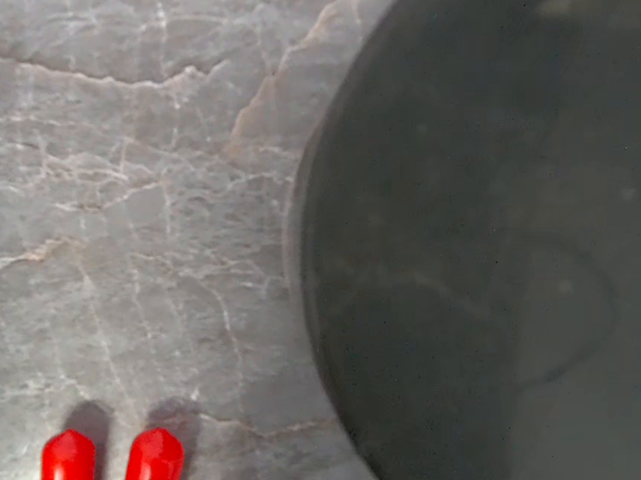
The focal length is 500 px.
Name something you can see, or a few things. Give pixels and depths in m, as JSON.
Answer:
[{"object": "black round canister", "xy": [609, 234], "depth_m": 0.055}]

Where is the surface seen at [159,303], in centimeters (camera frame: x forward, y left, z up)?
(10.7, 3.6, -1.3)

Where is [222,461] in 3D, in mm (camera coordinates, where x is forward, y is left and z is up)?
(109, 22, -47)

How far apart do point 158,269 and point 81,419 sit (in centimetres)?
3.8

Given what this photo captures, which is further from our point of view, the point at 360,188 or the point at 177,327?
the point at 177,327

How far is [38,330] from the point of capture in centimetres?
10.3

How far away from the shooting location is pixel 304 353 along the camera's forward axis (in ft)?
0.363

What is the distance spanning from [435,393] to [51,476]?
0.283ft

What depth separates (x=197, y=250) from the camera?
4.23 inches

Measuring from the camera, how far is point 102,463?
106 mm

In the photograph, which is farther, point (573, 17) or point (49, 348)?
point (49, 348)

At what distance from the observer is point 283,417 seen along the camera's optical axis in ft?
0.362

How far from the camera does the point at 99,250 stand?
0.105 metres

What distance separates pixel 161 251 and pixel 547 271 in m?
0.076

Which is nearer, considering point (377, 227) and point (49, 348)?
point (377, 227)

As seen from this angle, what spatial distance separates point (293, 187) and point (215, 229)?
19 millimetres

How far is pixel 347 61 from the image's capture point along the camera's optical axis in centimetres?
11.0

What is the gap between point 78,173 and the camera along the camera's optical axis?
10.4 centimetres
